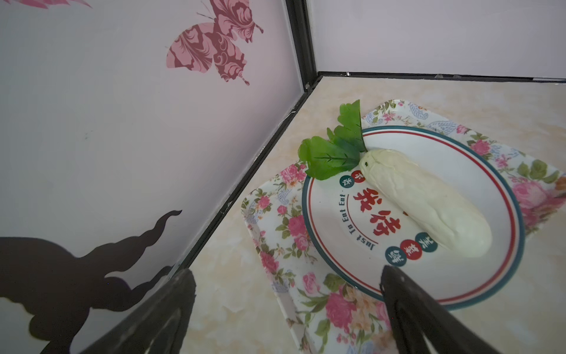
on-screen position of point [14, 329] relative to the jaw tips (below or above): below
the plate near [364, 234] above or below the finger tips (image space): above
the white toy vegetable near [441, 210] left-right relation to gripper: right
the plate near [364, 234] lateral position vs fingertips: 3 inches to the right
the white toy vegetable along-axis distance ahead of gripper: 3 inches
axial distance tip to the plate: 4 inches
